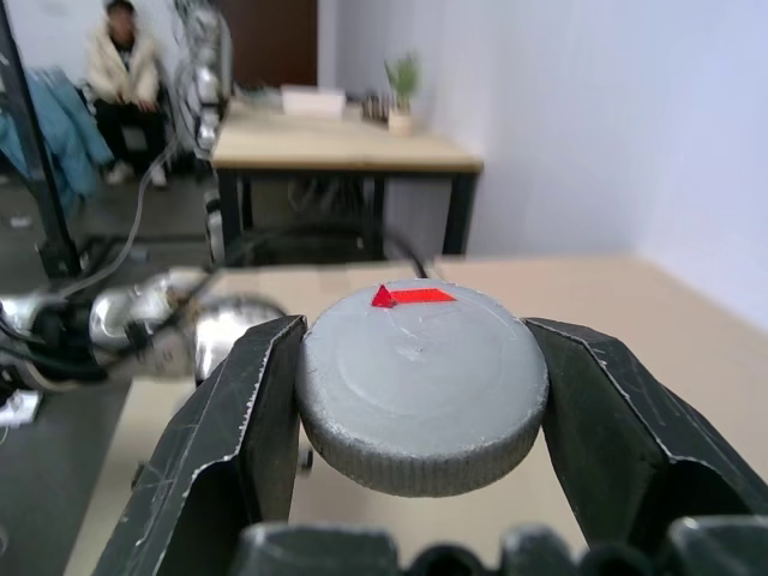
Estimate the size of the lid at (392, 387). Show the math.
True span ≈ 4.5 cm
Edges: (297, 387), (547, 387)
Apparent span = 547 − 297 = 250 px
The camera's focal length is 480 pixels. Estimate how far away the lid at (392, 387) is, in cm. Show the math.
Distance from the camera = focal length × true span ÷ apparent span = 480 × 4.5 ÷ 250 = 8.6 cm
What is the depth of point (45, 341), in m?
0.30
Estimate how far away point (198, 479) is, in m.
0.06
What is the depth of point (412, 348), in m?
0.09
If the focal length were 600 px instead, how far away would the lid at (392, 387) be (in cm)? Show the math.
Distance from the camera = focal length × true span ÷ apparent span = 600 × 4.5 ÷ 250 = 10.8 cm
